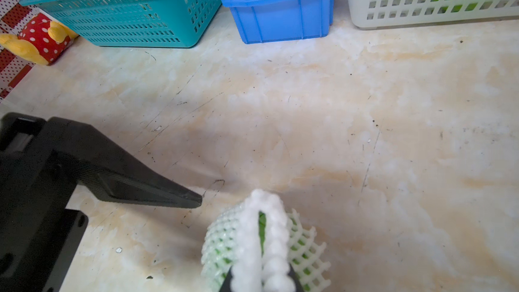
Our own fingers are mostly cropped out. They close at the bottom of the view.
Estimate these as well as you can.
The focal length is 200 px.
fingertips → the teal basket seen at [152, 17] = 33.9cm
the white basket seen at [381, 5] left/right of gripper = Right
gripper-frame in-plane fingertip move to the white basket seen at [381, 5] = Right by 12.8cm; up by 13.2cm
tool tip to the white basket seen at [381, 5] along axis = 19.5cm
